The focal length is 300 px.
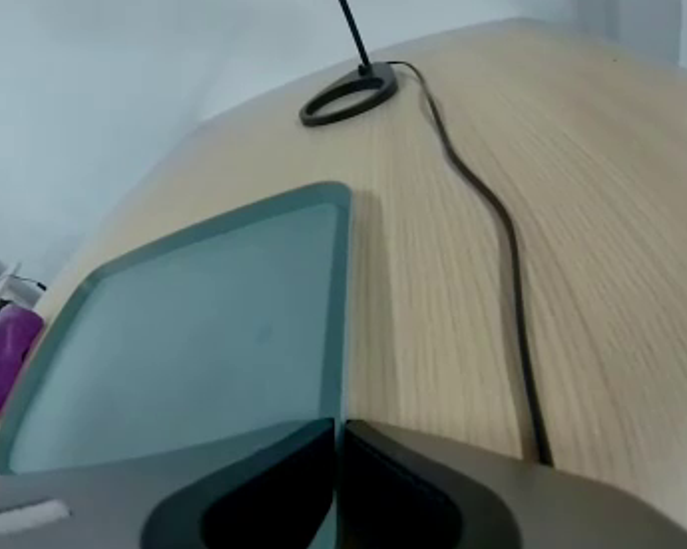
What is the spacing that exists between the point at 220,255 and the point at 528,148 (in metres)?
0.22

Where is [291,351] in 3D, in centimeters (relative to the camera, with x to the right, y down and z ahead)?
(-2.6, 3.8, 14.4)

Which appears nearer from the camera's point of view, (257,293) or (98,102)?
(257,293)

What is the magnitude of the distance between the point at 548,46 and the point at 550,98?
0.20 meters

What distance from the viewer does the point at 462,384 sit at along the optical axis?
0.287 ft

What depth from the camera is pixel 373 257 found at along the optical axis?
146 millimetres

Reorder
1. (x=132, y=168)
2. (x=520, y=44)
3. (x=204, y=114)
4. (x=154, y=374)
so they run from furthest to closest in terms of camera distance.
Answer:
(x=132, y=168), (x=204, y=114), (x=520, y=44), (x=154, y=374)

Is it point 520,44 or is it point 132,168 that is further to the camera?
point 132,168

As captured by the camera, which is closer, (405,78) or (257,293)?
(257,293)

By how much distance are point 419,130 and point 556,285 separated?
0.17 metres

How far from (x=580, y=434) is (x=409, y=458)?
0.160 ft

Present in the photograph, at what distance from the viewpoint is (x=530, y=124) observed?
6.77 inches

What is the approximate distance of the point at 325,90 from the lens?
15.43 inches

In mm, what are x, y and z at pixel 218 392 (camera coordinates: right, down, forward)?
(-66, 62, 145)

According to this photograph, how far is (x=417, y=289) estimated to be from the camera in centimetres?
12.0

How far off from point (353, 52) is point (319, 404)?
798mm

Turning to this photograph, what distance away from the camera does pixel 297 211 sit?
21.7 cm

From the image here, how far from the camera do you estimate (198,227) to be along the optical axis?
24.4 cm

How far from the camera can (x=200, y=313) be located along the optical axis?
7.29 inches

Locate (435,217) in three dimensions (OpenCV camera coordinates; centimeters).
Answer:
(4.6, -2.8, 14.5)

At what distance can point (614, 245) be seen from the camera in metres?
0.09

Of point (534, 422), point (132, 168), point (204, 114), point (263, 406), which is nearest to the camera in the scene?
point (534, 422)

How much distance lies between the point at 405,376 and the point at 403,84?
1.157ft
